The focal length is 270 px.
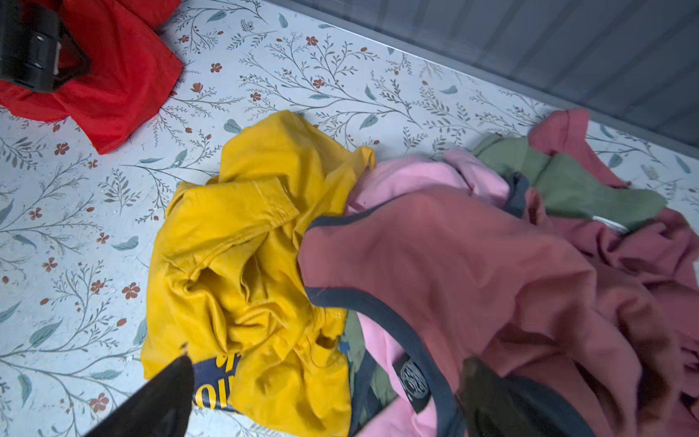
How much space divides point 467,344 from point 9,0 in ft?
1.436

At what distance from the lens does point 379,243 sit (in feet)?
0.750

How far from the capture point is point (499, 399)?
80 mm

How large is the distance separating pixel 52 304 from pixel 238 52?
0.363 metres

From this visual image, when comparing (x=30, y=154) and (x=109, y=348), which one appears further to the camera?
(x=30, y=154)

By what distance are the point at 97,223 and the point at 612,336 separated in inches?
18.99

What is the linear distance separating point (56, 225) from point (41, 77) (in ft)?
0.481

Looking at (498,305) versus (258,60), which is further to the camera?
(258,60)

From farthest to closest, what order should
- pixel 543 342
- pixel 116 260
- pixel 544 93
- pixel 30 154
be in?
pixel 544 93, pixel 30 154, pixel 116 260, pixel 543 342

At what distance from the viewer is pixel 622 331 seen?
24.5 cm

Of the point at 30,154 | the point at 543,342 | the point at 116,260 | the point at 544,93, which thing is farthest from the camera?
the point at 544,93

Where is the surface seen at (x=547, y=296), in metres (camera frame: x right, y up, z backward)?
(0.159, -0.059, -0.232)

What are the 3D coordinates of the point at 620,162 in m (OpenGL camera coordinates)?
(0.373, 0.073, -0.403)

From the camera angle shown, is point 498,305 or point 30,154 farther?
point 30,154

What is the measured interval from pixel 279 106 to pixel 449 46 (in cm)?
28.9

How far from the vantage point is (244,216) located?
228 millimetres

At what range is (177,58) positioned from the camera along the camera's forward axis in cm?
34.8

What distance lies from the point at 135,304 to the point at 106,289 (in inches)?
1.42

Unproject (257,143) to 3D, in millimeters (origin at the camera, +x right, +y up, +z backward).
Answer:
(-94, 71, -265)

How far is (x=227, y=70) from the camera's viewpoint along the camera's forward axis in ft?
1.211

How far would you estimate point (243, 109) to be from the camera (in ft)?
1.158

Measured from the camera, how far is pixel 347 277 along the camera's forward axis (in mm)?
218

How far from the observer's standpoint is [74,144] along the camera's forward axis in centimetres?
30.8
